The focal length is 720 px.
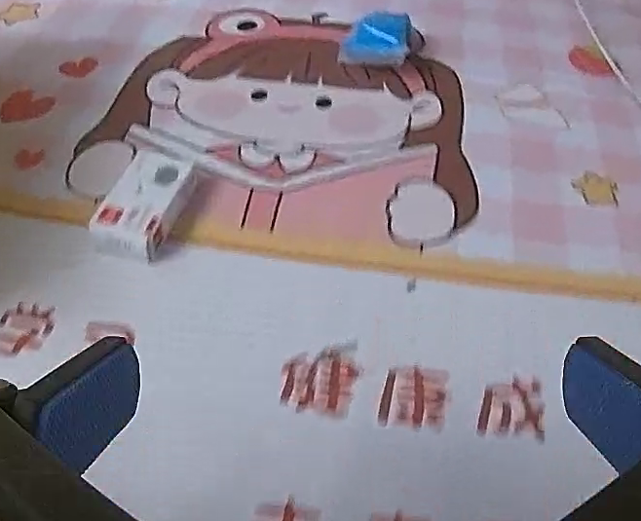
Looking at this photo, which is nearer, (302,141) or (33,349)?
(33,349)

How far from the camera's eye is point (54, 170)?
13.99 inches

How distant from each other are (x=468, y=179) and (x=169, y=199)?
14.8 centimetres

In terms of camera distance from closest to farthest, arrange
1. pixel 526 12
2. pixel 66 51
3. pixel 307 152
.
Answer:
pixel 307 152, pixel 66 51, pixel 526 12

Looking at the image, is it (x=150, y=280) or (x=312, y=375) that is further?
(x=150, y=280)

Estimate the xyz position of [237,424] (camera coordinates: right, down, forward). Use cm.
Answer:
(-3.1, 6.1, 26.3)

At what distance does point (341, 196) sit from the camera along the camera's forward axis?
0.35 metres

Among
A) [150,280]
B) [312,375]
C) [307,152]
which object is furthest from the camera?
[307,152]

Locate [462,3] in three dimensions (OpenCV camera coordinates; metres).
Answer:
(0.104, -0.187, 0.501)

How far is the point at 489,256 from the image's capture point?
326mm

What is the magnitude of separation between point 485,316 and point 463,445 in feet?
0.21

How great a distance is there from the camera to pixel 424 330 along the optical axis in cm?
29.5

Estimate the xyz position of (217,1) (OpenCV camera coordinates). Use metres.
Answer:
(-0.074, -0.181, 0.486)

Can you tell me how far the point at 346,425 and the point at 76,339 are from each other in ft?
0.37

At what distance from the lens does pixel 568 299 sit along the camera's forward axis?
1.013 feet

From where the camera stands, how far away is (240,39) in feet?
1.48

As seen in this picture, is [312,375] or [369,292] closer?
[312,375]

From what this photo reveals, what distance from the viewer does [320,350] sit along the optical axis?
28.8 cm

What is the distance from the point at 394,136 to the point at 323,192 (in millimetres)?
60

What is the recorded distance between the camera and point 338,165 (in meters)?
0.37

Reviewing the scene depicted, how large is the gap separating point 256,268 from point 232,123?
0.11 metres

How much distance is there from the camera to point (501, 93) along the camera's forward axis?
0.42 metres
